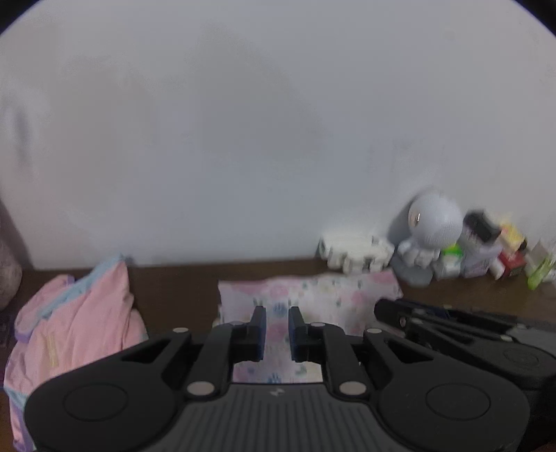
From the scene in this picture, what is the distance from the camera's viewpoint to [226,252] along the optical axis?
352 millimetres

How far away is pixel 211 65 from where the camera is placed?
186 mm

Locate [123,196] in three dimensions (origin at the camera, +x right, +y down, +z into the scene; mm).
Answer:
(-183, -65, 262)

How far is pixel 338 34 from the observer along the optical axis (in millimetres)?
176

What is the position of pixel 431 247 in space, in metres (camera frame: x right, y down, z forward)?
(0.217, -0.007, 0.319)

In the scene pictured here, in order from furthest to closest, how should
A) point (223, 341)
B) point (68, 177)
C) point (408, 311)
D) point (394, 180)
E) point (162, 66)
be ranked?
1. point (394, 180)
2. point (68, 177)
3. point (162, 66)
4. point (408, 311)
5. point (223, 341)

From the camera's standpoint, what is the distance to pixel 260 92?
21.4 cm

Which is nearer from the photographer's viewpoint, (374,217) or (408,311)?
(408,311)

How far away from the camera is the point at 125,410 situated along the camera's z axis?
0.152ft

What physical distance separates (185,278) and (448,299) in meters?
0.391

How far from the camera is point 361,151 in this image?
276 millimetres

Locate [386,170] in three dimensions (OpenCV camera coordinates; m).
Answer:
(0.138, -0.104, 0.299)

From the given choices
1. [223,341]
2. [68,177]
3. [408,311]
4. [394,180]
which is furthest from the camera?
[394,180]

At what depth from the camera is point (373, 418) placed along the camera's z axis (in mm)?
48

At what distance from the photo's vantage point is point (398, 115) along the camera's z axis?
246 millimetres

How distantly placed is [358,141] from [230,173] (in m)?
0.149

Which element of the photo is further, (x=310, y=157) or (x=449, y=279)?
(x=449, y=279)

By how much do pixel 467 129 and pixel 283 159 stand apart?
0.271 m

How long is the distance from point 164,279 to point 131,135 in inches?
7.19

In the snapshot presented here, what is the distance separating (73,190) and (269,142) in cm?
24.6

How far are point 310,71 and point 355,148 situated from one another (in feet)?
0.347

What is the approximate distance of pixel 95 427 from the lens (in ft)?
0.122

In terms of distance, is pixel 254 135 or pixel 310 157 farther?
pixel 310 157
